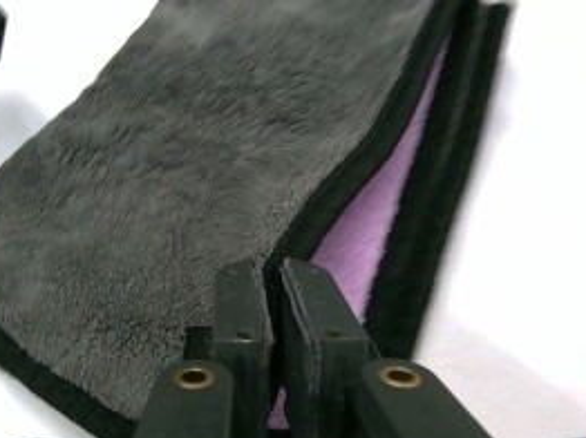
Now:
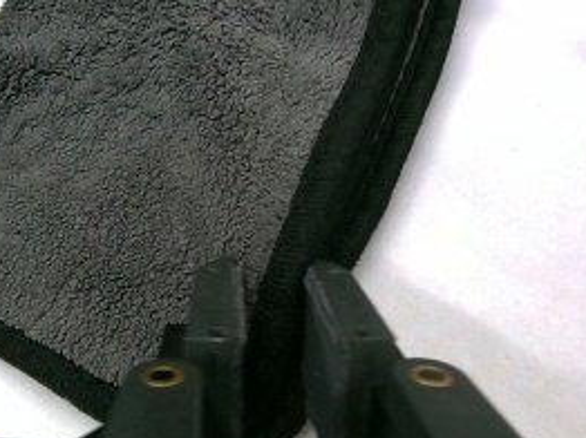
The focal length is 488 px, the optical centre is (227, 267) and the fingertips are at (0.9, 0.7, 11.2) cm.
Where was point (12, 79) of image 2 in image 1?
[68, 154]
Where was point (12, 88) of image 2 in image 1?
[66, 161]
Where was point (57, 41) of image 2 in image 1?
[111, 123]
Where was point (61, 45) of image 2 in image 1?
[113, 127]
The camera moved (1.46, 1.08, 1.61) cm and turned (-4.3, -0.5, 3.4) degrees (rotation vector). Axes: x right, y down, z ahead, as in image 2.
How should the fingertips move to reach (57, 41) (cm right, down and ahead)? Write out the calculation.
In image 1: (111, 123)
Lens distortion: small
With the camera's turn undone = (111, 123) rotated by (4.3, 0.5, -3.4) degrees = (103, 90)
Parallax in y = 90 − 41 = 49 px
Pixels from centre = 90 − 267 = -177 px
Depth = (focal length × move down − pixels from centre × move ahead) / parallax = (488 × 1.08 − (-177) × 1.61) / 49 = (527.04 − (-284.97)) / 49 = 812.01 / 49 = 16.6 cm
Right of the camera = (x − centre x) × depth / focal length = (57 − 227) × 16.6 / 488 = -5.8 cm
Down from the camera = (y − centre y) × depth / focal length = (41 − 267) × 16.6 / 488 = -7.7 cm
Offset = (right, down, depth) − fingertips = (-5.8, -7.7, 16.6) − (0.9, 0.7, 11.2) = (-6.7, -8.4, 5.4) cm
If I closed now, would that point be between the fingertips? no
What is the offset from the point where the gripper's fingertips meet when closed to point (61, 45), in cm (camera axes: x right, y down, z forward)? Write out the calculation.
In image 1: (113, 127)
Lens distortion: small
With the camera's turn undone = (113, 127) rotated by (4.3, 0.5, -3.4) degrees = (105, 94)
Parallax in y = 94 − 45 = 49 px
Pixels from centre = 94 − 267 = -173 px
Depth = (focal length × move down − pixels from centre × move ahead) / parallax = (488 × 1.08 − (-173) × 1.61) / 49 = (527.04 − (-278.53)) / 49 = 805.57 / 49 = 16.4 cm
Right of the camera = (x − centre x) × depth / focal length = (61 − 227) × 16.4 / 488 = -5.6 cm
Down from the camera = (y − centre y) × depth / focal length = (45 − 267) × 16.4 / 488 = -7.5 cm
Offset = (right, down, depth) − fingertips = (-5.6, -7.5, 16.4) − (0.9, 0.7, 11.2) = (-6.5, -8.2, 5.2) cm
If I closed now, would that point be between the fingertips? no
